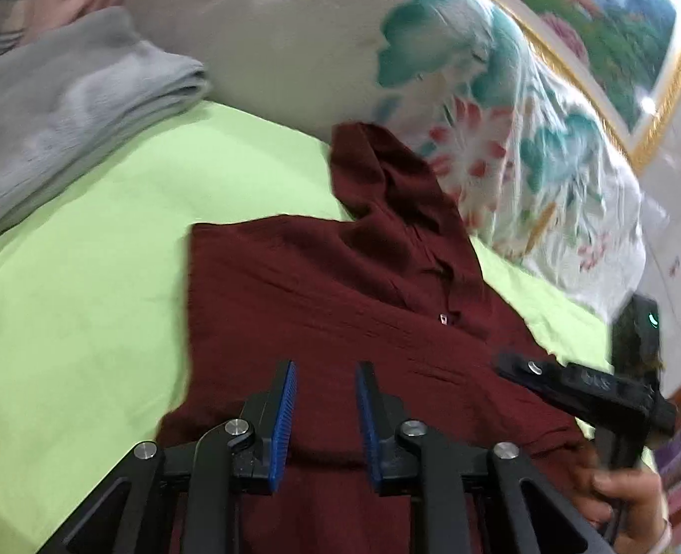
Where along the depth axis is the floral pillow located at (507, 118), counting from the camera in meters? Number only. If it isn't there, say "unknown".

0.390

Where in the image can you see a maroon garment? If it isn't there, say "unknown".

(332, 303)

Check: the point at (557, 168) nearer than 0.23 m to camera?

No.

Judging from the image, how far is the point at (372, 233) from the point at (347, 95) in meters? Number only.

0.237

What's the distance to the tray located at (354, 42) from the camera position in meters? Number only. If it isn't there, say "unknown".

unknown

